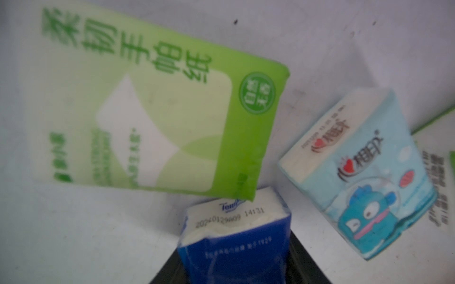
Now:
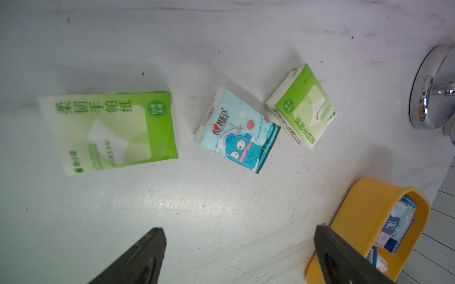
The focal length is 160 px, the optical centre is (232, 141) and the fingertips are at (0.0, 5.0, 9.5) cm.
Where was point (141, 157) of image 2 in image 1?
[191, 184]
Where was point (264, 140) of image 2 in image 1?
[409, 211]
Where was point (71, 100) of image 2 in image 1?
[83, 14]
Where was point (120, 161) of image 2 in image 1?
[148, 182]
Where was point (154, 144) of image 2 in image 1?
[224, 166]
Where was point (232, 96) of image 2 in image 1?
[399, 114]
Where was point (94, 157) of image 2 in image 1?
[99, 160]
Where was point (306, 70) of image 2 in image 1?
out of view
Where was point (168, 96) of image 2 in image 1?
[285, 74]
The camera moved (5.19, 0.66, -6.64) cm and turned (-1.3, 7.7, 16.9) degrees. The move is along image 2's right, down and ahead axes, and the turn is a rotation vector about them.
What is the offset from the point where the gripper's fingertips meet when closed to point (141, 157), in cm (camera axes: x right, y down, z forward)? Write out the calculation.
Same point in image 1: (191, 184)
Lens distortion: small
With the camera's turn undone = (191, 184) rotated by (1.3, -7.7, -16.9) degrees = (182, 195)
Parallax in x = 182 - 141 = 41 px
Pixels from centre = 182 - 232 = -50 px
Depth = (focal length · move right - pixels from centre · move ahead) / parallax = (160 · 5.19 - (-50) · (-6.64)) / 41 = (830.4 - 332) / 41 = 498.4 / 41 = 12.2 cm
Right of the camera = (x - centre x) · depth / focal length = (141 - 232) · 12.2 / 160 = -6.9 cm
Down from the camera = (y - centre y) · depth / focal length = (157 - 141) · 12.2 / 160 = 1.2 cm
Offset = (right, down, depth) - fingertips = (-6.9, 1.2, 12.2) - (0.0, 5.0, 9.5) = (-6.9, -3.8, 2.7) cm
If I closed now, would that point be between the fingertips? no
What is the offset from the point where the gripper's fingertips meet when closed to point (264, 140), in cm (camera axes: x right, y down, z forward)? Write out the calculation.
Same point in image 1: (409, 211)
Lens distortion: small
With the camera's turn undone = (409, 211) rotated by (1.3, -7.7, -16.9) degrees = (376, 154)
Parallax in x = 376 - 264 = 112 px
Pixels from centre = 376 - 232 = 144 px
Depth = (focal length · move right - pixels from centre · move ahead) / parallax = (160 · 5.19 - 144 · (-6.64)) / 112 = (830.4 - (-956.16)) / 112 = 1786.56 / 112 = 16.0 cm
Right of the camera = (x - centre x) · depth / focal length = (264 - 232) · 16.0 / 160 = 3.2 cm
Down from the camera = (y - centre y) · depth / focal length = (140 - 141) · 16.0 / 160 = -0.1 cm
Offset = (right, down, depth) - fingertips = (3.2, -0.1, 16.0) - (0.0, 5.0, 9.5) = (3.2, -5.1, 6.5) cm
If I closed now, would that point be between the fingertips? no
